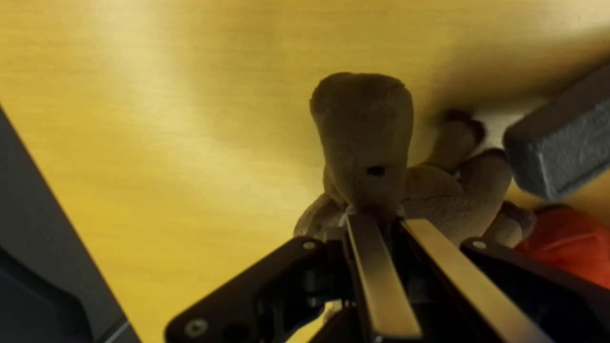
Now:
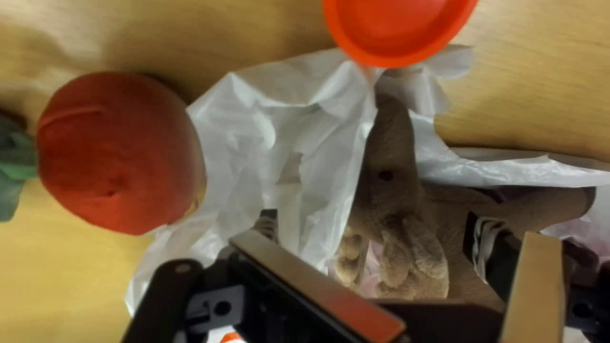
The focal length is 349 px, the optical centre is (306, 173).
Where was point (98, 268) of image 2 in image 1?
out of view
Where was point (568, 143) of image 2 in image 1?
out of view
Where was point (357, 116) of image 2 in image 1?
out of view
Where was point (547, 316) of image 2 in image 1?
on the gripper
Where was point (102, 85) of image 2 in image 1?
[578, 222]
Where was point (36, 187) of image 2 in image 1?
hidden
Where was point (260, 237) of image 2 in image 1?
on the gripper
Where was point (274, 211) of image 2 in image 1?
on the gripper
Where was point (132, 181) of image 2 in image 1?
out of view
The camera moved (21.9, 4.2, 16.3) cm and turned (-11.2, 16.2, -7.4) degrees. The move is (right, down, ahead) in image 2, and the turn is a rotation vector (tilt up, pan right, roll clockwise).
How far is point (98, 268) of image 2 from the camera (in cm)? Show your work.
Same point in image 1: out of view, so can't triangulate
Estimated depth ≈ 33.7 cm
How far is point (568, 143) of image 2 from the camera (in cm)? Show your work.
Same point in image 1: out of view, so can't triangulate
Estimated depth ≈ 23.0 cm
